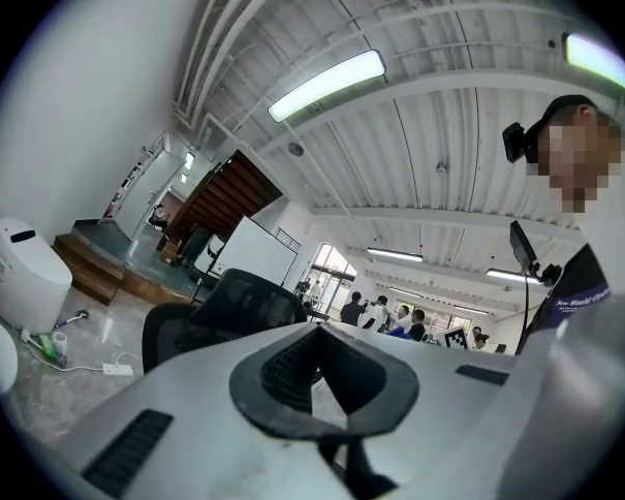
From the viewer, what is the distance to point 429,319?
404.8 centimetres

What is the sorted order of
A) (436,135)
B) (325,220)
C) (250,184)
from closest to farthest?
(436,135)
(250,184)
(325,220)

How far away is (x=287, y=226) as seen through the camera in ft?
10.56

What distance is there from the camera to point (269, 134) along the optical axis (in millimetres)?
2048

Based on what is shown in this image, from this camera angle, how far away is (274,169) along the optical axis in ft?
8.30

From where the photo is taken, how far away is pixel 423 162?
1414 mm

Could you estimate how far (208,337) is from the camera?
33.9cm

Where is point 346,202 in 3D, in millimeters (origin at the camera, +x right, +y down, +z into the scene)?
(637, -885, 2831)

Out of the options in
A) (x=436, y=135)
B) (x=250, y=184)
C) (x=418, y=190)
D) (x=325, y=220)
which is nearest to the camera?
(x=436, y=135)

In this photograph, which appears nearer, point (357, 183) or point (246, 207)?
point (357, 183)

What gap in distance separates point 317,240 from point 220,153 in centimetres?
282.7

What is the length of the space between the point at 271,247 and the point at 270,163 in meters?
1.44

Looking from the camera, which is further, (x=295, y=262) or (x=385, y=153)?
(x=295, y=262)

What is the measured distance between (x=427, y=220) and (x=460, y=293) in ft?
12.26

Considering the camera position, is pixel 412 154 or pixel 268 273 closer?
pixel 412 154

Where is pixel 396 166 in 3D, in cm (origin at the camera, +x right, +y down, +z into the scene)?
(103.0, -103.3, 166.1)

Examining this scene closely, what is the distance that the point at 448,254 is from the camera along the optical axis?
2.58m

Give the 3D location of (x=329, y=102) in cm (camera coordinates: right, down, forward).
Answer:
(16.1, -155.1, 127.8)

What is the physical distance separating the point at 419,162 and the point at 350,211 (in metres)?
1.53

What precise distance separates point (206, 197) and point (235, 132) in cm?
173.1

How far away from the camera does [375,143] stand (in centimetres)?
151.0

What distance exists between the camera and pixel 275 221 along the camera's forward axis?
10.181 feet

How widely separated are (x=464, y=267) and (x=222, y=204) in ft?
18.55
